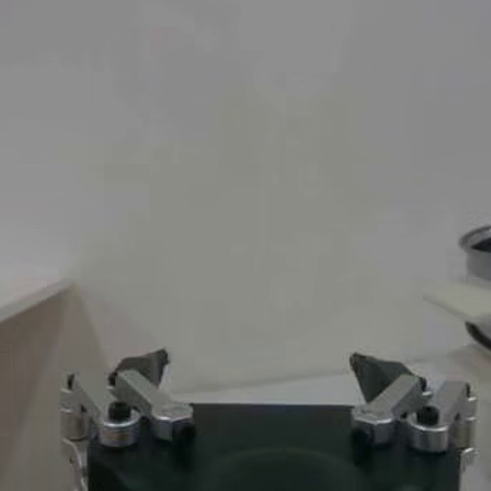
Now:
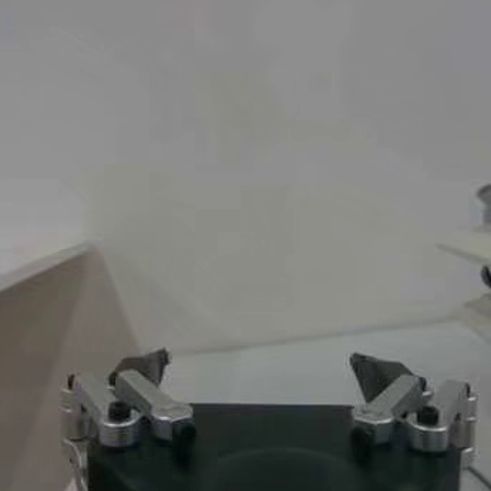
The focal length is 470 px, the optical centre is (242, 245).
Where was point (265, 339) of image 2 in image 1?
[248, 379]
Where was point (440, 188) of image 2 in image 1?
[423, 227]
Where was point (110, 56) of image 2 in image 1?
[93, 93]
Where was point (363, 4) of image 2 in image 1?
[345, 47]
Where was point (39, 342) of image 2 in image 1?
[14, 381]
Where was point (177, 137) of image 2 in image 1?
[159, 174]
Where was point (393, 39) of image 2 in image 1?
[375, 80]
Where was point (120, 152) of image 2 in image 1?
[101, 189]
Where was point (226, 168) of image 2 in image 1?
[210, 206]
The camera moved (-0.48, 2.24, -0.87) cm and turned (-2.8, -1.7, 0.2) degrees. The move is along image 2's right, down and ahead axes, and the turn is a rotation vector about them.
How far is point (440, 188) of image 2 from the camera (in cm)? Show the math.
In image 1: (423, 227)
Lens distortion: small
Without the rotation = (423, 227) rotated by (2.8, 1.7, -0.2) degrees = (440, 203)
Parallax in y = 203 - 188 = 15 px
Pixels from centre = 203 - 245 = -42 px
Depth = (focal length * move down - pixels from centre * move ahead) / parallax = (470 * 2.24 - (-42) * (-0.87)) / 15 = (1052.8 - 36.54) / 15 = 1016.26 / 15 = 67.8 cm
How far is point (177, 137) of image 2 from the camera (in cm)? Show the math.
In image 1: (159, 174)
Lens distortion: small
Without the rotation = (159, 174) rotated by (2.8, 1.7, -0.2) degrees = (172, 151)
Parallax in y = 151 - 137 = 14 px
Pixels from centre = 151 - 245 = -94 px
Depth = (focal length * move down - pixels from centre * move ahead) / parallax = (470 * 2.24 - (-94) * (-0.87)) / 14 = (1052.8 - 81.78) / 14 = 971.02 / 14 = 69.4 cm
